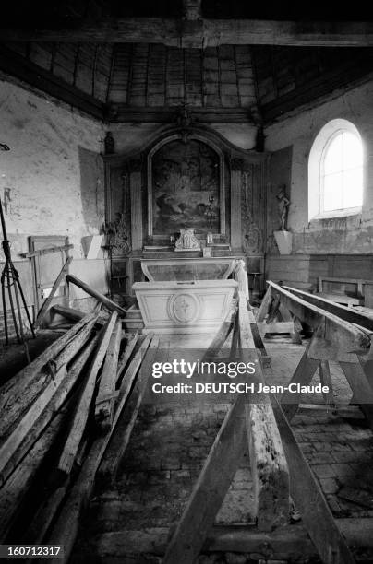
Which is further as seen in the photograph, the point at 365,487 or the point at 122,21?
the point at 122,21

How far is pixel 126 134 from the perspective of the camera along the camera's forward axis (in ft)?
31.3

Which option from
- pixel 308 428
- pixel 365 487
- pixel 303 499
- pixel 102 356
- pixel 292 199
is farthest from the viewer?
pixel 292 199

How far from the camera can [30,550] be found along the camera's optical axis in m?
1.40

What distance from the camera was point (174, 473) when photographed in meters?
2.21

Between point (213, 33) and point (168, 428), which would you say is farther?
point (213, 33)

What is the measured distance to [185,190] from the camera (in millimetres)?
9414

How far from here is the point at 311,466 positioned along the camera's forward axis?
2.27 m

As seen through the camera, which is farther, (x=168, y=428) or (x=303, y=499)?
(x=168, y=428)

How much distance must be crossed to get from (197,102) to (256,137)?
6.87 feet

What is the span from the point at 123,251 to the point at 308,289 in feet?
17.7

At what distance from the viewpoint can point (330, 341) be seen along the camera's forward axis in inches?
73.9

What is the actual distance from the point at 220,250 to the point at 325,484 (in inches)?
299

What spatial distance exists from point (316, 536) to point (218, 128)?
10133 mm

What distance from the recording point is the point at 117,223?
9.40 m

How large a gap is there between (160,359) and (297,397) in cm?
217

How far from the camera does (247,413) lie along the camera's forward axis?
1249 mm

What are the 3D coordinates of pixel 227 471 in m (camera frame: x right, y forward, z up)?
(0.15, 1.17, -0.71)

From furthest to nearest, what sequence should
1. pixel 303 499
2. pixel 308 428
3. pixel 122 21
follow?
pixel 122 21, pixel 308 428, pixel 303 499

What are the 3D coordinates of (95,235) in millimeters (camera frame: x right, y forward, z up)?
(-2605, 8914, 1335)

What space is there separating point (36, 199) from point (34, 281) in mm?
1956

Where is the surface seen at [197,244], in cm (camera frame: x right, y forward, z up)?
(31, 918, 110)

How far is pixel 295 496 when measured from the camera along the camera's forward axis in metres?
1.19
